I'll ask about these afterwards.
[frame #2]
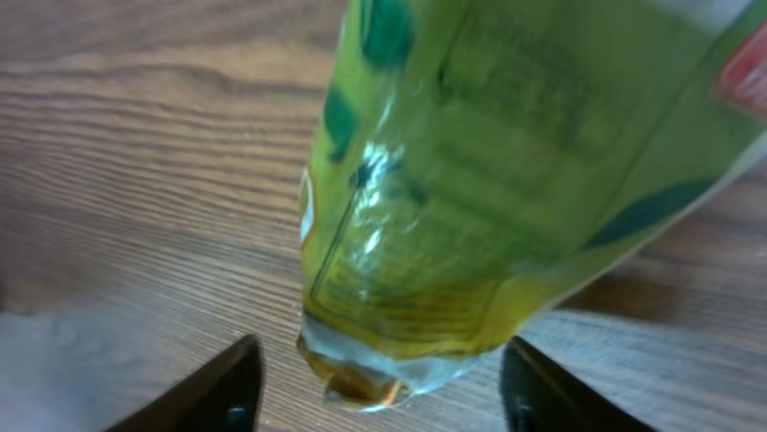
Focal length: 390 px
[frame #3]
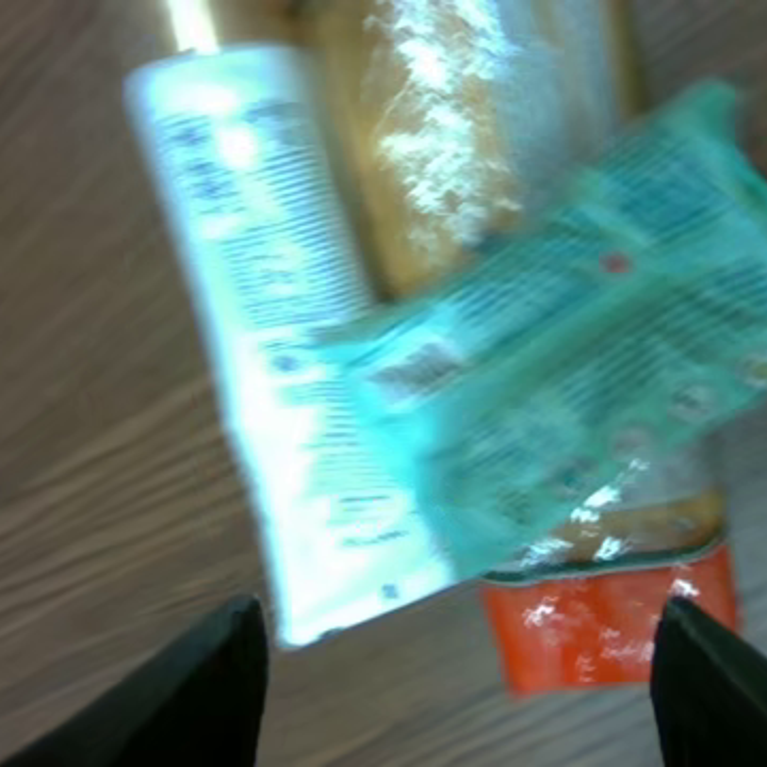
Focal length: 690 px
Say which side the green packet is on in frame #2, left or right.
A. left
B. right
B

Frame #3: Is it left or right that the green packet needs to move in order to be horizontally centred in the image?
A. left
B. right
A

